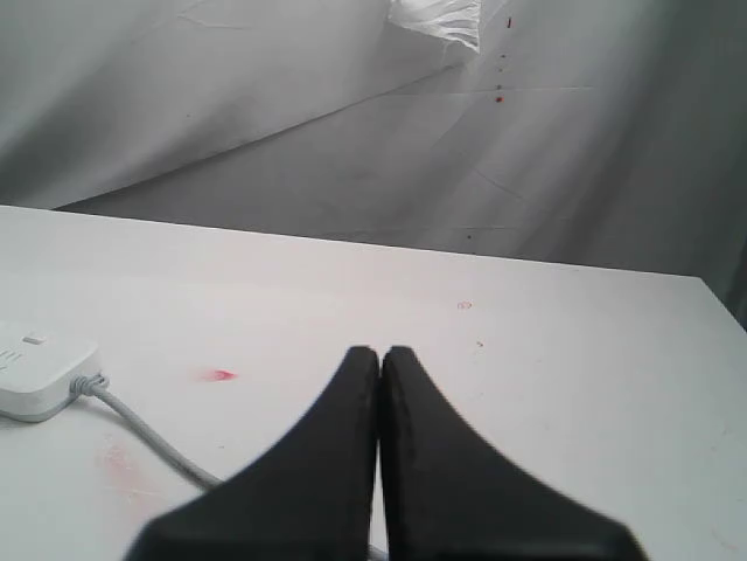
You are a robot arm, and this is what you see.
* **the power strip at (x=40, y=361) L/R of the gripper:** left
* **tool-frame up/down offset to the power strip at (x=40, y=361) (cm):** 13.9 down
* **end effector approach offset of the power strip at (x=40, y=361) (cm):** 26.0
